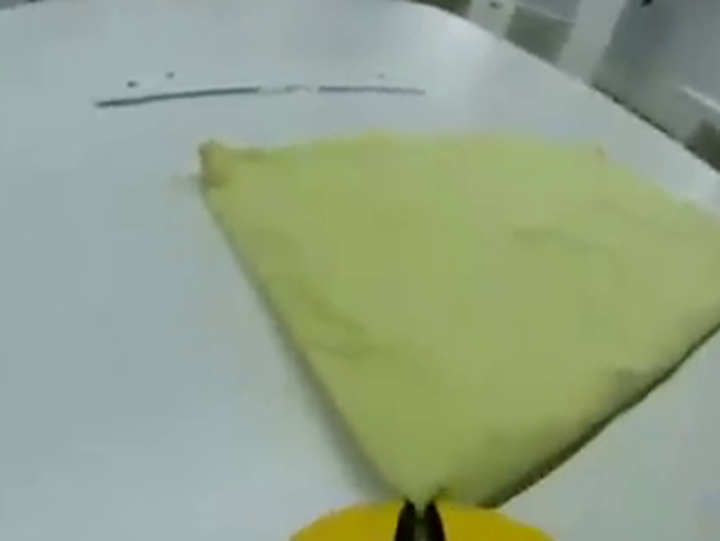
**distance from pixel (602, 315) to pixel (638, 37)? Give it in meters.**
5.154 meters.

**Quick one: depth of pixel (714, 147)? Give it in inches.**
62.7 inches.

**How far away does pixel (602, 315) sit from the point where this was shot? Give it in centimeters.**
20.0 centimeters.

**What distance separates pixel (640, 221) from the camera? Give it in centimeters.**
30.2 centimeters.

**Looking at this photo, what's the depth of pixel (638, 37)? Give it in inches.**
152.0 inches.

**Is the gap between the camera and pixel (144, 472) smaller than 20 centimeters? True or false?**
True.

